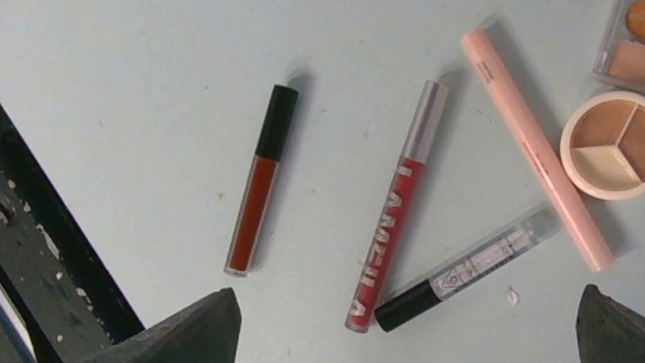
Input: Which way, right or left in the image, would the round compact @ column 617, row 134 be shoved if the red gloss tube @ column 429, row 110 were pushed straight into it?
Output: Right
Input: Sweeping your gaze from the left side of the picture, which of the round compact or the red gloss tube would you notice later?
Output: The round compact
